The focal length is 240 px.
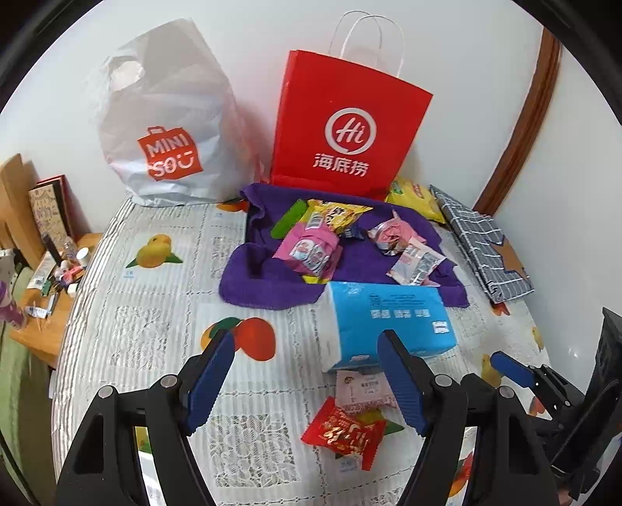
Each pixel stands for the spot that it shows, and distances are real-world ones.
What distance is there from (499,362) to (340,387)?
16.7cm

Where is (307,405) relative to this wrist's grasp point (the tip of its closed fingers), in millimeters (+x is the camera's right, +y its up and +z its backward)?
(1, -101, -83)

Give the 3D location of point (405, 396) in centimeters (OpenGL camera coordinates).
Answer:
(3.7, -4.8, -7.6)

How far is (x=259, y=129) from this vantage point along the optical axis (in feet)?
1.353

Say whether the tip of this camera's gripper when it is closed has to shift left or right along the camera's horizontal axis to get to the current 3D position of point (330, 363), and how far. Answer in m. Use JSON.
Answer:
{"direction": "right", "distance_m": 0.024}

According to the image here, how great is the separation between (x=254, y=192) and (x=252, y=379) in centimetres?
27.3

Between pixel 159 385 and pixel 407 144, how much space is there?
44.5cm

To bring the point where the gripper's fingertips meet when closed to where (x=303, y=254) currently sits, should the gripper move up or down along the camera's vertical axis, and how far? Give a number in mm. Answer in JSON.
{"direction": "up", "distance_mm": 52}

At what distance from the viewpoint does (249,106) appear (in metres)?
0.372

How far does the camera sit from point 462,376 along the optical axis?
10.35 inches

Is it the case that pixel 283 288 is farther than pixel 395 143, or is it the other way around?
pixel 395 143

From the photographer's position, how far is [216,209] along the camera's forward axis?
0.368 meters

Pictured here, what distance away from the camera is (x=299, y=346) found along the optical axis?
0.256 meters

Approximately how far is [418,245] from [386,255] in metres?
0.058

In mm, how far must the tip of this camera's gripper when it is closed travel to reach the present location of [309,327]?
147

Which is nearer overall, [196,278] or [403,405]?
[403,405]

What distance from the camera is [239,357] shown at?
0.232 metres

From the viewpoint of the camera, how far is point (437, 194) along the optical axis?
0.498m

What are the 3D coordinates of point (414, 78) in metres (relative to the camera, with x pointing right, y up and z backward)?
(0.232, 0.414, -0.352)

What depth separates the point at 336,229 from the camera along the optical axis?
0.958 feet

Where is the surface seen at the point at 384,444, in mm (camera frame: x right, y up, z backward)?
(82, -183, -192)

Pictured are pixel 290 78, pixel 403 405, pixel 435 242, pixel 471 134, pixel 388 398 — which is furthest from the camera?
pixel 471 134

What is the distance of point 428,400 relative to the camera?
64 mm

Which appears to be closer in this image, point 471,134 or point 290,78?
point 290,78

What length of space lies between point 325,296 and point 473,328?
0.913 ft

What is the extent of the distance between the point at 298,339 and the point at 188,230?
0.229 meters

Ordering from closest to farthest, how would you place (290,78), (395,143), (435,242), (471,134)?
(290,78) → (395,143) → (435,242) → (471,134)
